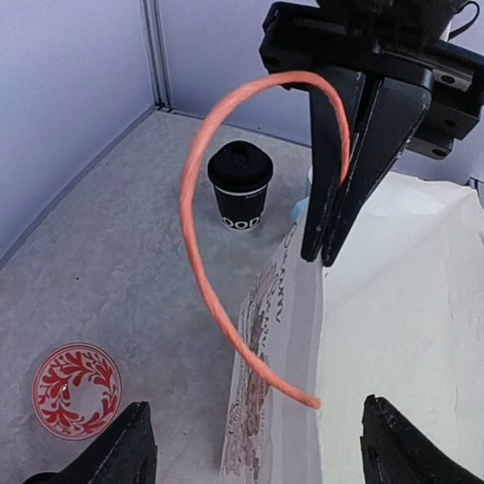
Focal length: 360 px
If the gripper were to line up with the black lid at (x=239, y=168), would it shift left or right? left
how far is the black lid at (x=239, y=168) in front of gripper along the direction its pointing 396 millimetres
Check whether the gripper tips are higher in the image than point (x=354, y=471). yes
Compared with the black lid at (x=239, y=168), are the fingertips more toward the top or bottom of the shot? bottom
